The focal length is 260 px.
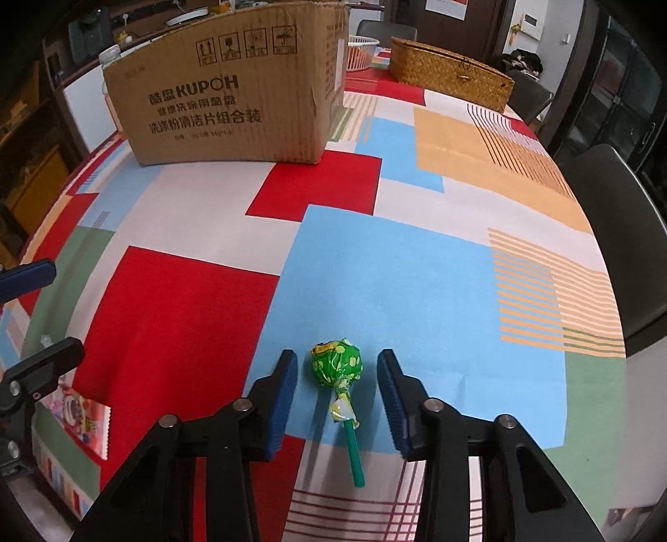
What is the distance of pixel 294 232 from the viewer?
17.6cm

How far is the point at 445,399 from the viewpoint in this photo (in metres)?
0.126

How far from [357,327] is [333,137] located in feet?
0.684

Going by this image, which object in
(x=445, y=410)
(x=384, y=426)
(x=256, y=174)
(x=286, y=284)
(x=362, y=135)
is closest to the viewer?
(x=445, y=410)

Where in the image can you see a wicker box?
[450,75]

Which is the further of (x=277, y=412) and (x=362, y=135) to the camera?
(x=362, y=135)

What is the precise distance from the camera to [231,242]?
6.72 inches

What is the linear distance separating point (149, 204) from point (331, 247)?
0.189 m

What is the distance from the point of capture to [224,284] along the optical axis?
15.5 centimetres

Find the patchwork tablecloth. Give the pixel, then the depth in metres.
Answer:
[200, 317], 0.143 metres

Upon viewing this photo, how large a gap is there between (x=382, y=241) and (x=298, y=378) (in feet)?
0.349

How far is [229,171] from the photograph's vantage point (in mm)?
211

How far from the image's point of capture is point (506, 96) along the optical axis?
342 millimetres

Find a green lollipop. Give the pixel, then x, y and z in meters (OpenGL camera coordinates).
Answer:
[338, 363], at (0.000, -0.034, -0.114)

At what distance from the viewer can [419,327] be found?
14.7 centimetres

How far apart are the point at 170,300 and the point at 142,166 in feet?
0.732

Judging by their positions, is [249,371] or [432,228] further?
[432,228]

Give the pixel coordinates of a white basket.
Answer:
(363, 50)

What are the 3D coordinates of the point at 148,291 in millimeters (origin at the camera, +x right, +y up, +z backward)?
(-136, -3, -150)

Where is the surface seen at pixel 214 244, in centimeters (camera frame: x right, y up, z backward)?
(-8.9, 3.1, -17.0)

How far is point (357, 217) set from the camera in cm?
18.6
